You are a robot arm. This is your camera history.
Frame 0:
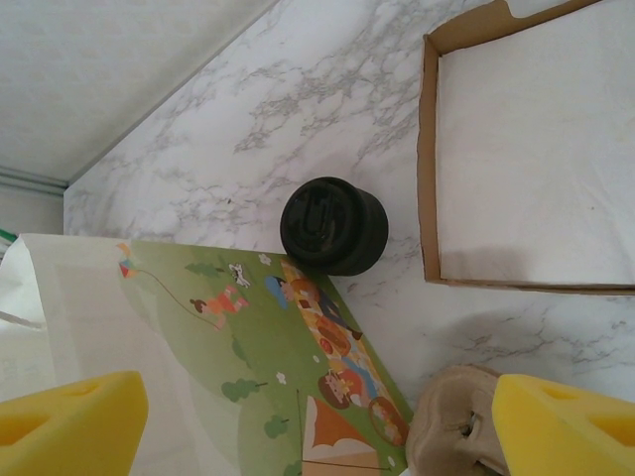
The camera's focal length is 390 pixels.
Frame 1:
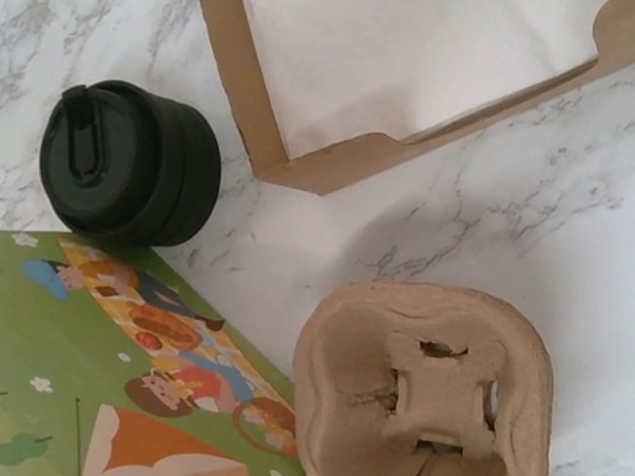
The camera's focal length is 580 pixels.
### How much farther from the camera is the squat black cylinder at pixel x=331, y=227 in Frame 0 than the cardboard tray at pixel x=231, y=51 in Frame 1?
6.6 centimetres.

